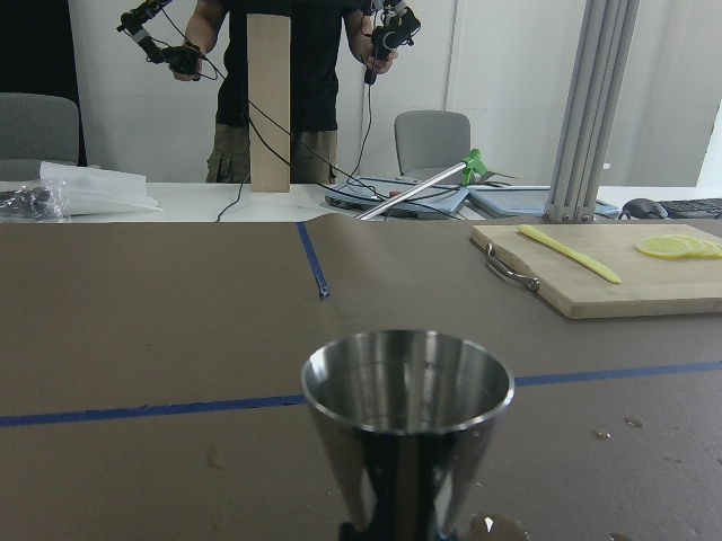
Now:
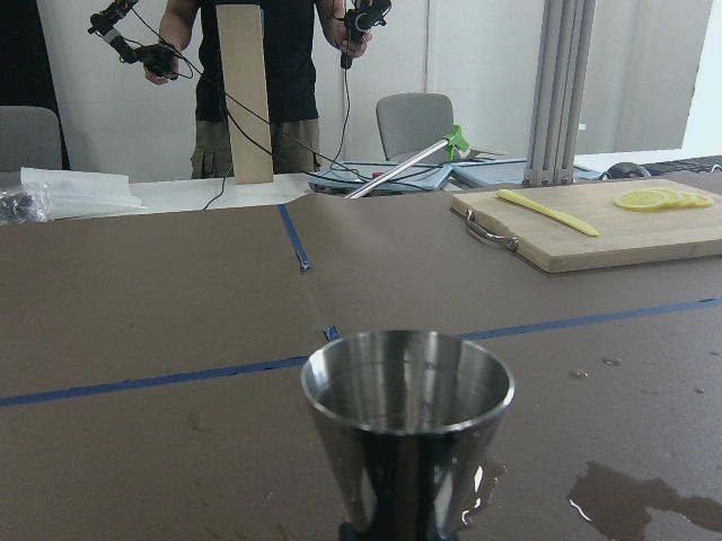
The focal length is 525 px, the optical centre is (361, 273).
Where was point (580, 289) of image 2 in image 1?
[601, 339]
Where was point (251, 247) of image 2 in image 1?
[269, 267]
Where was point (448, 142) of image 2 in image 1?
[466, 165]
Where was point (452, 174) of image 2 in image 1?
[469, 197]
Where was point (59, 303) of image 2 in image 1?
[77, 314]
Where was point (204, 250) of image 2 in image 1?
[223, 267]
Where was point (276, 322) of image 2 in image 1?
[295, 353]
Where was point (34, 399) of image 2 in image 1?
[50, 419]
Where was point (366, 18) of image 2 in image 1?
[393, 37]
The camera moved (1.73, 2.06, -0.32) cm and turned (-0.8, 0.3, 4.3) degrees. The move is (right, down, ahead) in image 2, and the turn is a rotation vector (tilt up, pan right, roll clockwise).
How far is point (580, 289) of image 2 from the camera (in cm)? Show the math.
Match in image 1: (601, 339)
Lens distortion: small
With the camera's turn undone = (601, 339) rotated by (0.8, -0.3, -4.3) degrees = (601, 313)
Disparity in y = 313 - 289 = 24 px
Pixels from centre = 313 - 273 = 40 px
Depth = (focal length * move down - pixels from centre * move ahead) / disparity = (525 * 2.06 - 40 * (-0.32)) / 24 = (1081.5 - (-12.8)) / 24 = 1094.3 / 24 = 45.6 cm
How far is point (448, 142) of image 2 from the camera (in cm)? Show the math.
Match in image 1: (466, 165)
Lens distortion: small
With the camera's turn undone = (466, 165) rotated by (0.8, -0.3, -4.3) degrees = (455, 150)
Disparity in y = 150 - 142 = 8 px, too small to triangulate
Estimated depth ~ 130.9 cm
